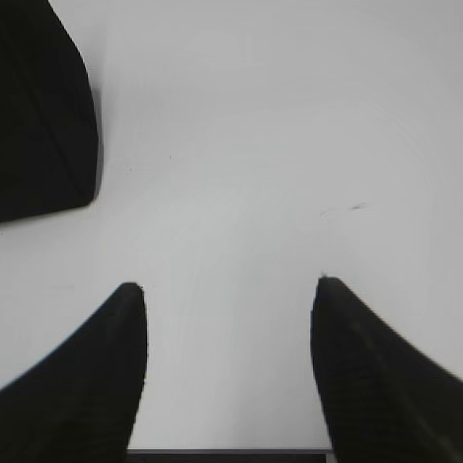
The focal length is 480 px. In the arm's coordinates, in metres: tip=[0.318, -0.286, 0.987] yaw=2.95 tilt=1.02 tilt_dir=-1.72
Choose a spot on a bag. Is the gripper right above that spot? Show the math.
Bag: at (6, 117)
Where the gripper would land: (251, 451)
Offset right in the image ≈ -0.149 m
Offset up in the image ≈ 0.187 m
Image right, in the arm's axes = (cos(yaw), sin(yaw)) = (cos(2.95), sin(2.95)) = (-0.982, 0.190)
Image up, in the arm's axes = (-sin(yaw), cos(yaw)) = (-0.190, -0.982)
Move = offset right × image right + offset up × image up = -0.149 × (-0.982, 0.190) + 0.187 × (-0.190, -0.982) = (0.111, -0.212) m
Goal = tip + move = (0.318, -0.286) + (0.111, -0.212) = (0.429, -0.498) m
Length of the move = √(0.111² + (-0.212)²) = 0.239 m
Lined up (within 0.02 m)? 0.239 ≥ 0.02, so no
